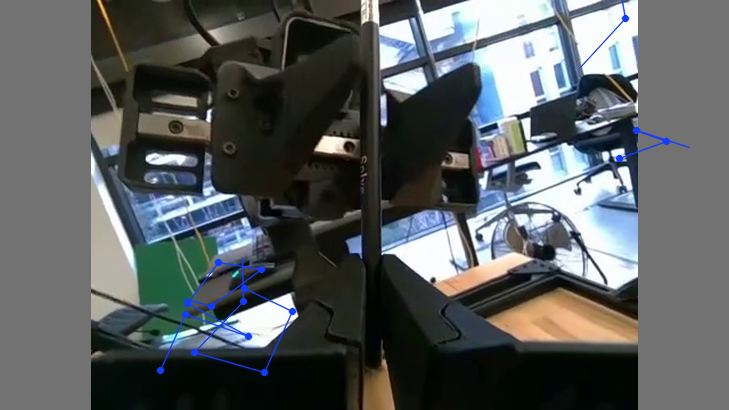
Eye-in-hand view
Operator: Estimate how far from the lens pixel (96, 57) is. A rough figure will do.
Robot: Looking through the camera, pixel (96, 57) is about 2.9 m away.
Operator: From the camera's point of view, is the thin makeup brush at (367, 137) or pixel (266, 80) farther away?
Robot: Measured from the camera, the farther of pixel (266, 80) and the thin makeup brush at (367, 137) is pixel (266, 80).
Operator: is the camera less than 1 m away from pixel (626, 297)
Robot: yes
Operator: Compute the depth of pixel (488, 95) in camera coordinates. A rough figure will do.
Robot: Pixel (488, 95) has a depth from the camera of 3.6 m.
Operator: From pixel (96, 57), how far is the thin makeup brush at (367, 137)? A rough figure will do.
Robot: The distance of pixel (96, 57) from the thin makeup brush at (367, 137) is about 3.8 m.
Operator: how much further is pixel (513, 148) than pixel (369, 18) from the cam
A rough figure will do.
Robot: With pixel (369, 18) set to zero depth, pixel (513, 148) sits at 2.2 m.
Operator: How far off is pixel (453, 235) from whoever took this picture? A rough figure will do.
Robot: Seen from the camera, pixel (453, 235) lies at a depth of 3.2 m.
